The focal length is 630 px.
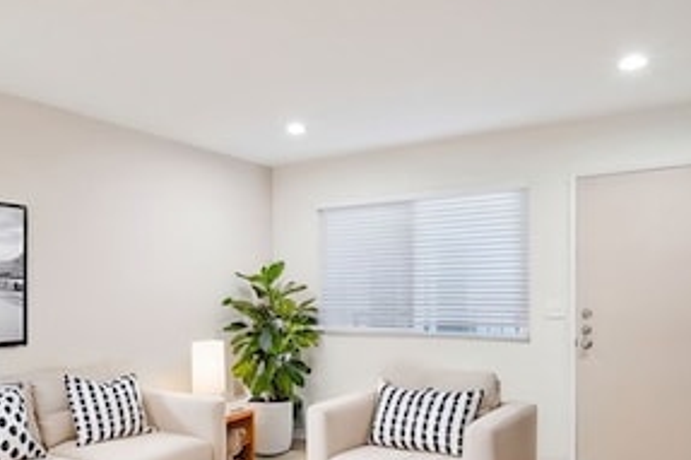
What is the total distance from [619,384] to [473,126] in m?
1.98

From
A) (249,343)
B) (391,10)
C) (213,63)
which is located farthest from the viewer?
(249,343)

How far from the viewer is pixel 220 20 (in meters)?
2.69

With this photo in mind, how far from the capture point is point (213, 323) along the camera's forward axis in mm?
4935

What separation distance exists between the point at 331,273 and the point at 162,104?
2217 millimetres

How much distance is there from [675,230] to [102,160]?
3684 mm

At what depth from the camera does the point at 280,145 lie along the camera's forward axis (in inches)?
194

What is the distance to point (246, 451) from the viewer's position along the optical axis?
13.5 feet

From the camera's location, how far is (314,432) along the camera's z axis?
304 cm

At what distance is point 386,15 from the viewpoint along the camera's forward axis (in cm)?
274

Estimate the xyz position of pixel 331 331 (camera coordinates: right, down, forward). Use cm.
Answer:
(-15, 88, 538)

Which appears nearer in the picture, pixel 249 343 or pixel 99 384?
pixel 99 384

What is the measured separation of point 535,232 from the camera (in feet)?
15.0

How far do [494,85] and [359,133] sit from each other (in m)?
1.20

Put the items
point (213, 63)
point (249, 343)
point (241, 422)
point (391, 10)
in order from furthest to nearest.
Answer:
point (249, 343), point (241, 422), point (213, 63), point (391, 10)

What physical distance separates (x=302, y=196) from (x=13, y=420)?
3221 mm

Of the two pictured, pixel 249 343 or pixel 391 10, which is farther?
pixel 249 343

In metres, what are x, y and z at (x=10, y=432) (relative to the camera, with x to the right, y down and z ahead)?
(-1.60, 0.96, 2.80)

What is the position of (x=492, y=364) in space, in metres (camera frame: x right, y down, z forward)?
(1.04, 1.00, 4.67)

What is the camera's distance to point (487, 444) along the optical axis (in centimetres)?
262

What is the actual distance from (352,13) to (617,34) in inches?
48.4

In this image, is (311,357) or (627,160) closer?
(627,160)

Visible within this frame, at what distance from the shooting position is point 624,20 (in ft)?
9.47
